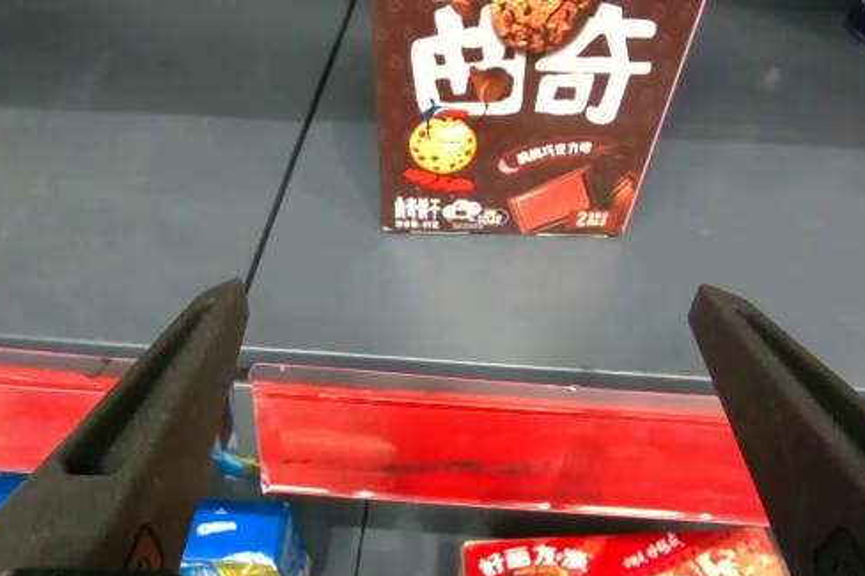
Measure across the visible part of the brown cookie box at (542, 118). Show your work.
Real span ≈ 9.1 cm
Edges: (378, 118), (663, 118)
Span in pixels = 663 - 378 = 285 px
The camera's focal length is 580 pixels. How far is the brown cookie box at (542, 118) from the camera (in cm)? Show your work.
Depth = focal length × real span / span in pixels = 580 × 9.1 / 285 = 18.5 cm
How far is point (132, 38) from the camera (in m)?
0.306
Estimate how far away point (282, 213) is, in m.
0.230
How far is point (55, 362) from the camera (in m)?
0.188
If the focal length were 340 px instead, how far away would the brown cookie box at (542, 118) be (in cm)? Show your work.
Depth = focal length × real span / span in pixels = 340 × 9.1 / 285 = 10.9 cm
